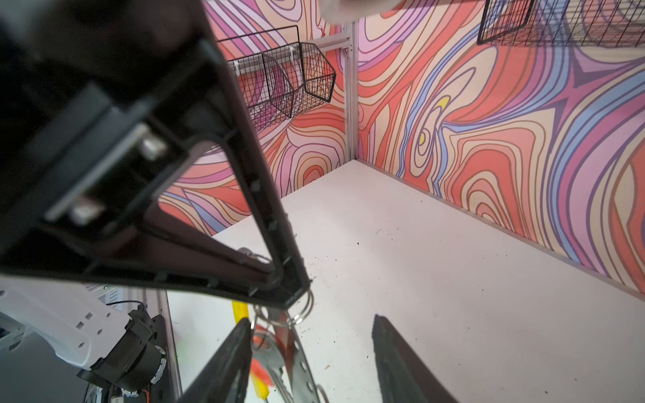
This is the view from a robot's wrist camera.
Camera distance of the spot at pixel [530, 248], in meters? 0.490 m
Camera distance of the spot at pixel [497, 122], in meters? 0.495 m
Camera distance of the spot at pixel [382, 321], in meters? 0.087 m
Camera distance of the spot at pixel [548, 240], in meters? 0.497 m
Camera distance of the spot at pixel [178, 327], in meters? 0.463 m
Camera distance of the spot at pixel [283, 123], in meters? 0.704 m
